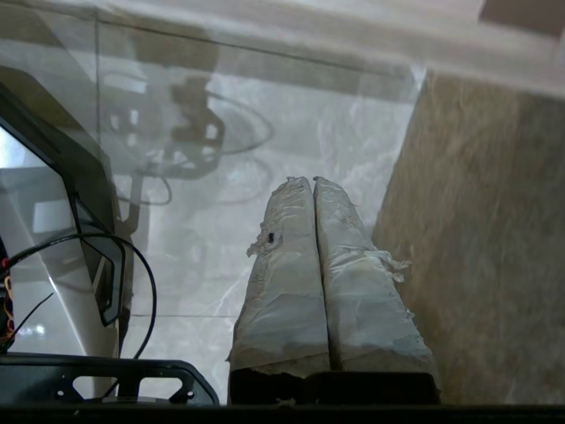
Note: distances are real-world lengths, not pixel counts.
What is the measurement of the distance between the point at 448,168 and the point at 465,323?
249 mm

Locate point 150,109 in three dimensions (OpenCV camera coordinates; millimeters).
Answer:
(-224, -173, 643)

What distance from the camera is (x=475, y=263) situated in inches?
21.73

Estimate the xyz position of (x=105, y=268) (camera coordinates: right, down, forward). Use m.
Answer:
(-0.263, 0.084, 0.562)

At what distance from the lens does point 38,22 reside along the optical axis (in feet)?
1.825

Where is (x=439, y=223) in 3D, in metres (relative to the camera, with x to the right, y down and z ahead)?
(0.264, 0.019, 0.643)

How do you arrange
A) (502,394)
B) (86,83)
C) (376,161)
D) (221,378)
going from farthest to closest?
(221,378) > (376,161) > (86,83) > (502,394)

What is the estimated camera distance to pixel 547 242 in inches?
17.59

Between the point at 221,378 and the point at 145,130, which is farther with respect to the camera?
the point at 221,378

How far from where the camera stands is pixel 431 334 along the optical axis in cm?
63.3

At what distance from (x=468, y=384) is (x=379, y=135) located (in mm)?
450

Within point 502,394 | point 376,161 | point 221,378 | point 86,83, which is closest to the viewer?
point 502,394

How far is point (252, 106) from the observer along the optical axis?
26.41 inches

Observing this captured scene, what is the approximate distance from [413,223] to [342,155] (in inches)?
7.36

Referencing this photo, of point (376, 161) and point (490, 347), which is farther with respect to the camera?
point (376, 161)

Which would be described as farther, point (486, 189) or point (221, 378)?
point (221, 378)

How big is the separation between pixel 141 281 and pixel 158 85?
411 mm

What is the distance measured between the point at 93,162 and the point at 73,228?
143 mm

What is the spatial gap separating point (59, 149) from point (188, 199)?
0.932ft

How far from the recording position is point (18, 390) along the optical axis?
0.279 metres

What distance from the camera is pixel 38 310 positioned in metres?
0.511

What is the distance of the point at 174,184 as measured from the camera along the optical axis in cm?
71.5

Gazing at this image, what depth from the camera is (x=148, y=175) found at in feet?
2.290
